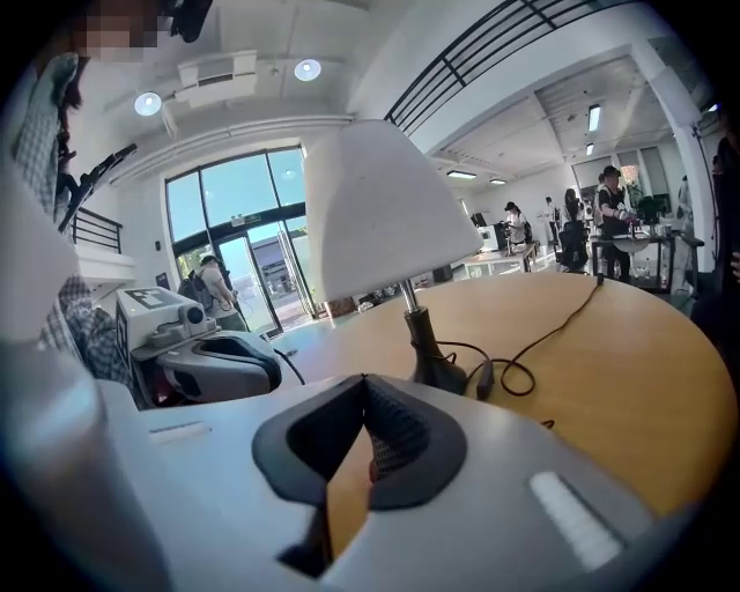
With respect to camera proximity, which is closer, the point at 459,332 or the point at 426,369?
the point at 426,369

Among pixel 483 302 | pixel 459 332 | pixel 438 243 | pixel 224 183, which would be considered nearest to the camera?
pixel 438 243

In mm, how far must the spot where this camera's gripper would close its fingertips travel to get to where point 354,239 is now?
95

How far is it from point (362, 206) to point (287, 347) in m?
3.06

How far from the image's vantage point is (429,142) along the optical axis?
2.10m

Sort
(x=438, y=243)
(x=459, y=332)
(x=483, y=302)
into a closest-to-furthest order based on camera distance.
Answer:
(x=438, y=243)
(x=459, y=332)
(x=483, y=302)

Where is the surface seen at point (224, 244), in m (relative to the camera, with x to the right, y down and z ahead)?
(-3.013, -0.979, 3.027)

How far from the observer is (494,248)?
2.51m

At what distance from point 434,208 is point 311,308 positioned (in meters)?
3.91

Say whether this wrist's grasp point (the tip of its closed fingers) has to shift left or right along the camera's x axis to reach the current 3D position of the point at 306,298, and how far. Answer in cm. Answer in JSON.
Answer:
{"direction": "left", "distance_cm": 134.0}

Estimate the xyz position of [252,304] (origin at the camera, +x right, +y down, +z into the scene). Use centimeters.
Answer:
(-247.1, 30.1, 336.4)

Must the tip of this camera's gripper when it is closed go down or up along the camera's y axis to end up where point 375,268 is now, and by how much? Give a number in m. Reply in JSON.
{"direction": "up", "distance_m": 0.069}

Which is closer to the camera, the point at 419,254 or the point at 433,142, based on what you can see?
the point at 419,254

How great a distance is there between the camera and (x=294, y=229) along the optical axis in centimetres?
361.1

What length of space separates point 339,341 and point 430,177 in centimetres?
51.0

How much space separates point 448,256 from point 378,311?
61.1cm

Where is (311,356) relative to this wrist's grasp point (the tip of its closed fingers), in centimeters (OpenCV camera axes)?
(-16.0, 14.5, 38.4)

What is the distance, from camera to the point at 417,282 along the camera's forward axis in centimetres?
446.4

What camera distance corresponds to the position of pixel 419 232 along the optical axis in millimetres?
119

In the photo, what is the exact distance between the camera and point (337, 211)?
0.443 ft

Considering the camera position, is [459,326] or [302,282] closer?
[459,326]

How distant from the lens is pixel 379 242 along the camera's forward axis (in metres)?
0.12

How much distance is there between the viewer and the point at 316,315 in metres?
3.81

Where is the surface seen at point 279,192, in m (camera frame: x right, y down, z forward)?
(-1.971, -2.204, 3.366)

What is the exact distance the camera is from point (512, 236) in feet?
7.28

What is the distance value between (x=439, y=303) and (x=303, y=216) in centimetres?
392.4

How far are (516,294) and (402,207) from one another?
501mm
